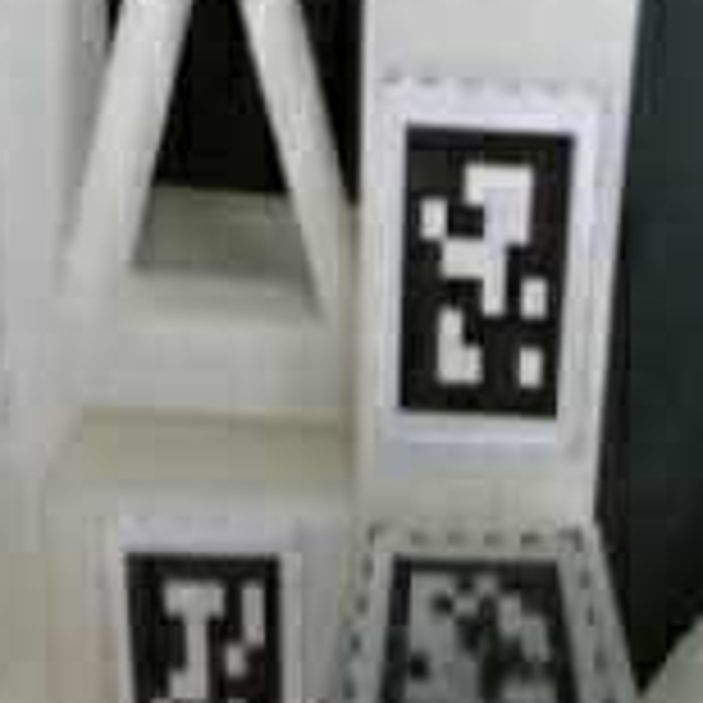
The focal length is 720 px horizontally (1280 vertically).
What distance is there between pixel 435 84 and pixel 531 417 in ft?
0.086

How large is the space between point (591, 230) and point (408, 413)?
0.084 feet

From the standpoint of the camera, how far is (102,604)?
9.8 centimetres

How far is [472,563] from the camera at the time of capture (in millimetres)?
82

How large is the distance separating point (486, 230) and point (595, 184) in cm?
1.3

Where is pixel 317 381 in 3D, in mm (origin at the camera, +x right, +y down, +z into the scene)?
(-5, 2, 99)

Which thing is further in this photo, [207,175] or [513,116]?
[207,175]

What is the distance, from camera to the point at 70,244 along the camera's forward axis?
98 millimetres

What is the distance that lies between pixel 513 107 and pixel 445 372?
0.065 feet

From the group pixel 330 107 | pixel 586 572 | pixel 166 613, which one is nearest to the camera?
pixel 586 572

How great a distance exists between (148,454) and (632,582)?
150 millimetres

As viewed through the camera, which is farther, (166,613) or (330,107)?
(330,107)

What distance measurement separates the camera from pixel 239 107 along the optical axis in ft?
0.608

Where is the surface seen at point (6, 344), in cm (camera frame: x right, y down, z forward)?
(-4.2, 0.0, 9.3)

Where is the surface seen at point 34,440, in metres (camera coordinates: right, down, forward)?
(-0.040, 0.006, 0.095)

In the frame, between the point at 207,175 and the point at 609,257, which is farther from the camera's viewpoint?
the point at 207,175

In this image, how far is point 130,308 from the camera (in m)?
0.100

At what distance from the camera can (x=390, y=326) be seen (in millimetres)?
88

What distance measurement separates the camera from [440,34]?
0.082 metres

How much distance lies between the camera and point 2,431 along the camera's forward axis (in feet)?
0.309

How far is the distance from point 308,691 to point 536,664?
0.132 ft

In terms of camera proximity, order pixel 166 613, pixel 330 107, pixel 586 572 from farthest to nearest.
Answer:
pixel 330 107 > pixel 166 613 > pixel 586 572

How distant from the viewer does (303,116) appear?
0.094 meters
